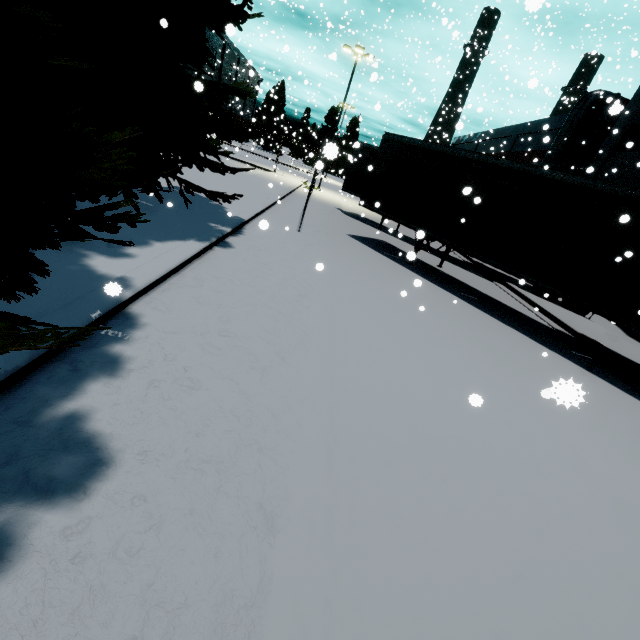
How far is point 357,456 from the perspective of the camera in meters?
3.35

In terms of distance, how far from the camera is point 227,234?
799cm

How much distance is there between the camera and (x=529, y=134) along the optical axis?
95.0 feet

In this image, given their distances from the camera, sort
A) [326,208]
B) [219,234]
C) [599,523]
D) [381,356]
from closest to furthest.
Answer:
[599,523] → [381,356] → [219,234] → [326,208]

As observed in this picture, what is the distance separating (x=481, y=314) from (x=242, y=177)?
1478cm

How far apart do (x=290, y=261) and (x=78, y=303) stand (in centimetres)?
500

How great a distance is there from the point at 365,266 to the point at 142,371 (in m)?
8.15

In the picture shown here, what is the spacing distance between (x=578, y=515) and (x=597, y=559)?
0.51 m

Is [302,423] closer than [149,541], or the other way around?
[149,541]

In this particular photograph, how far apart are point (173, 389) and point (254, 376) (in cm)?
90

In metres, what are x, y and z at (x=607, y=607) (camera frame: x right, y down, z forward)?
(2.47, 2.47, 2.75)

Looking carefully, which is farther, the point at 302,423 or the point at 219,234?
the point at 219,234

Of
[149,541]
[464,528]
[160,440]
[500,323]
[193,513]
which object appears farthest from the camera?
[500,323]

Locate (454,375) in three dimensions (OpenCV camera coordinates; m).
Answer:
(2.38, 0.98, 5.66)

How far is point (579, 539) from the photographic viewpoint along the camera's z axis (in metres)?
3.30

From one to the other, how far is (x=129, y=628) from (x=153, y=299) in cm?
367

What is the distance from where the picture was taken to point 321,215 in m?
16.1

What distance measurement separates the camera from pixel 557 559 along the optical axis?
119 inches

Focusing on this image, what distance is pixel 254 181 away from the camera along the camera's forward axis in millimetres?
18219

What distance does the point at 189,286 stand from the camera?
17.0 ft

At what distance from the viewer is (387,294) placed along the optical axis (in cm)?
853

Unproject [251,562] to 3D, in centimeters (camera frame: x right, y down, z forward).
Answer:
(-47, 165, 218)

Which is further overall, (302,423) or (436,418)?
(436,418)
